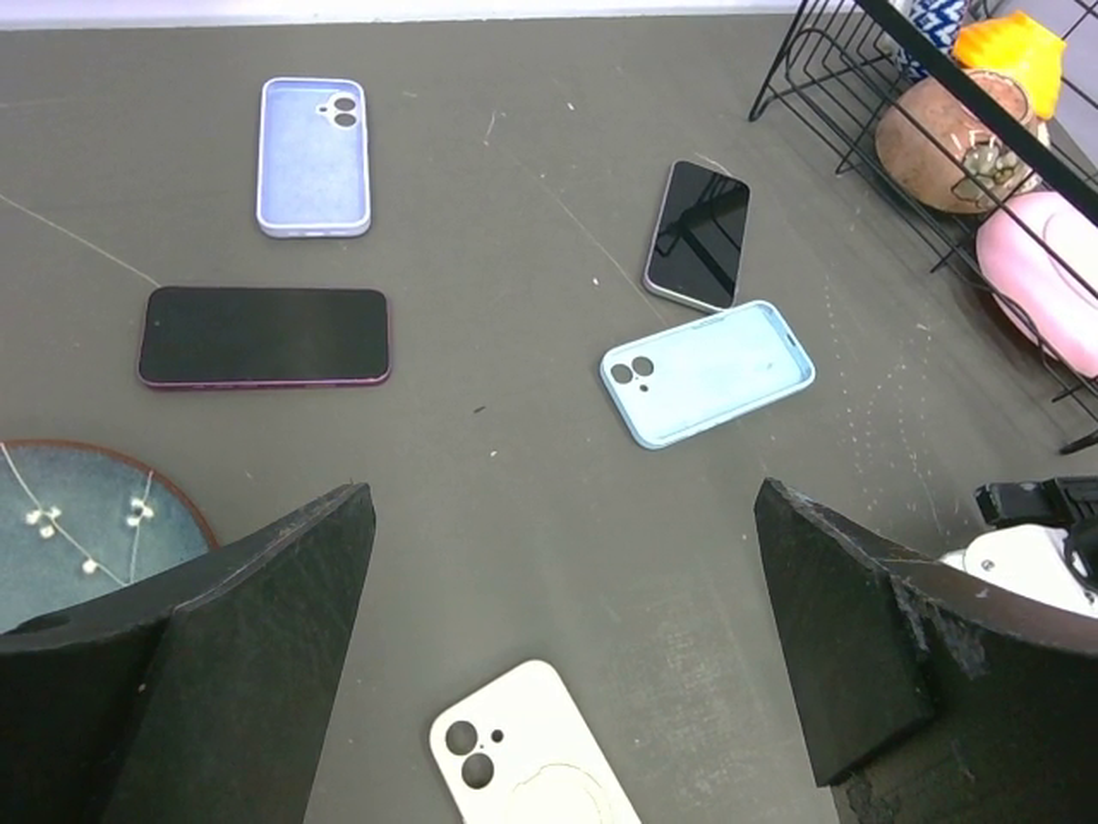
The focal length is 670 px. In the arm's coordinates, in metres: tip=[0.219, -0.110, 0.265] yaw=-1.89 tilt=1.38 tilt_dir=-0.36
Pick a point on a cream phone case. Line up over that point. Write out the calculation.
Cream phone case: at (515, 756)
Going straight down, the gripper lands at: (478, 666)
Gap right in the image ≈ 0.021 m
Gap up in the image ≈ -0.045 m
Image right, in the arm's axes = (cos(yaw), sin(yaw)) = (cos(-1.89), sin(-1.89)) = (-0.314, -0.949)
Image up, in the arm's axes = (-sin(yaw), cos(yaw)) = (0.949, -0.314)
Move = gap right × image right + gap up × image up = 0.021 × (-0.314, -0.949) + (-0.045) × (0.949, -0.314) = (-0.049, -0.006) m
Target = tip + move = (0.219, -0.110) + (-0.049, -0.006) = (0.170, -0.116) m
Distance to move = √((-0.049)² + (-0.006)²) = 0.049 m
Already lined up (within 0.02 m)? 0.049 ≥ 0.02, so no
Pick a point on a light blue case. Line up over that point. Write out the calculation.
Light blue case: at (709, 371)
Going straight down, the gripper lands at: (478, 666)
Gap right in the image ≈ 0.152 m
Gap up in the image ≈ 0.202 m
Image right, in the arm's axes = (cos(yaw), sin(yaw)) = (cos(-1.89), sin(-1.89)) = (-0.314, -0.949)
Image up, in the arm's axes = (-sin(yaw), cos(yaw)) = (0.949, -0.314)
Move = gap right × image right + gap up × image up = 0.152 × (-0.314, -0.949) + 0.202 × (0.949, -0.314) = (0.144, -0.208) m
Target = tip + move = (0.219, -0.110) + (0.144, -0.208) = (0.363, -0.318) m
Distance to move = √(0.144² + (-0.208)²) = 0.253 m
Already lined up (within 0.02 m)? 0.253 ≥ 0.02, so no
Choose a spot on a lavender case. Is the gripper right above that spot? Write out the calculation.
Lavender case: at (313, 155)
Going straight down, the gripper lands at: (478, 666)
Gap right in the image ≈ -0.146 m
Gap up in the image ≈ 0.355 m
Image right, in the arm's axes = (cos(yaw), sin(yaw)) = (cos(-1.89), sin(-1.89)) = (-0.314, -0.949)
Image up, in the arm's axes = (-sin(yaw), cos(yaw)) = (0.949, -0.314)
Move = gap right × image right + gap up × image up = -0.146 × (-0.314, -0.949) + 0.355 × (0.949, -0.314) = (0.383, 0.027) m
Target = tip + move = (0.219, -0.110) + (0.383, 0.027) = (0.602, -0.083) m
Distance to move = √(0.383² + 0.027²) = 0.384 m
Lined up (within 0.02 m)? 0.384 ≥ 0.02, so no
